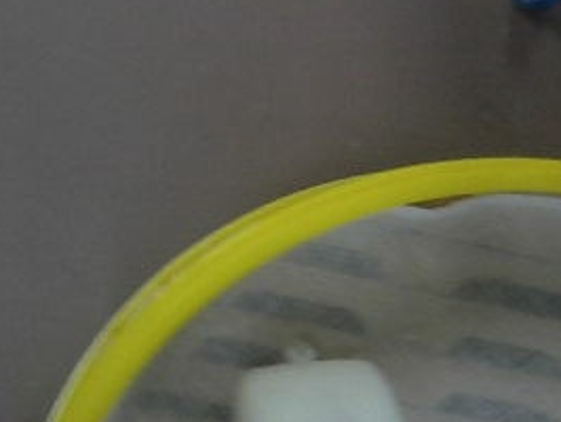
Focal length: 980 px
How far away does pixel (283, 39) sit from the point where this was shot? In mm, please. Roughly 272 mm.
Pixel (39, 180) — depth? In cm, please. Roughly 26.0 cm.
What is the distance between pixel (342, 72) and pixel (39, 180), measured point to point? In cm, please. Roughly 8.9 cm.
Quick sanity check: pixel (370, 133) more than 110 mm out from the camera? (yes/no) Yes.
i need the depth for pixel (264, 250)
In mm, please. Roughly 207 mm.
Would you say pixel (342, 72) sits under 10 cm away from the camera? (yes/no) No.
